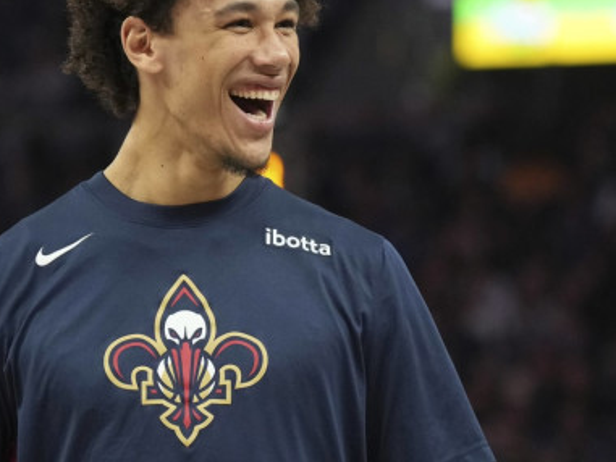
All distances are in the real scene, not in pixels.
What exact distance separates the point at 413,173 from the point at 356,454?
32.0 m

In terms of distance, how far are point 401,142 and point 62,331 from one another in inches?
1318

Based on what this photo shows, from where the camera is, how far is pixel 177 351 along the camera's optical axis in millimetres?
6391

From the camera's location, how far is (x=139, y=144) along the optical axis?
694 centimetres

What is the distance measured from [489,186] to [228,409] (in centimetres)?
3131

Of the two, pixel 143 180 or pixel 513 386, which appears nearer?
pixel 143 180

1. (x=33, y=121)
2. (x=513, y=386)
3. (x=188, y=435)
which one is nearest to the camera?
(x=188, y=435)

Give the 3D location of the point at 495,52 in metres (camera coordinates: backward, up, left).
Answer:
(-41.58, 1.87, -1.96)

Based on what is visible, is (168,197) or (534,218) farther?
(534,218)

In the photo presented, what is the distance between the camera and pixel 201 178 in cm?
678

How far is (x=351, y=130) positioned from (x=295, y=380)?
34.4 metres

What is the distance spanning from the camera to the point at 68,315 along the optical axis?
6.52m

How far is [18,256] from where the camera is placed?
6751 millimetres

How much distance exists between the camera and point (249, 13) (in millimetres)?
6608

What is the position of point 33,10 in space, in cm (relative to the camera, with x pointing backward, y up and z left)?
(-4585, 255, 318)

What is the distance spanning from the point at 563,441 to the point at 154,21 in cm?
2387

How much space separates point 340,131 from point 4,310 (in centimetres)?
3427

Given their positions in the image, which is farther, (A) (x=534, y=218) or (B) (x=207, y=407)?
(A) (x=534, y=218)

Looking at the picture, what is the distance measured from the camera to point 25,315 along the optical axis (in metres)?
6.60

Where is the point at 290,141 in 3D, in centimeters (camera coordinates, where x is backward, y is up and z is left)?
(-1811, 41, 8)

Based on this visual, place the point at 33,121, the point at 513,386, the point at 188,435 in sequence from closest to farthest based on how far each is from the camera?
the point at 188,435
the point at 513,386
the point at 33,121

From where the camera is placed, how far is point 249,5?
6.60 metres

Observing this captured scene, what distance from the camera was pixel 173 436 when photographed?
20.6 feet
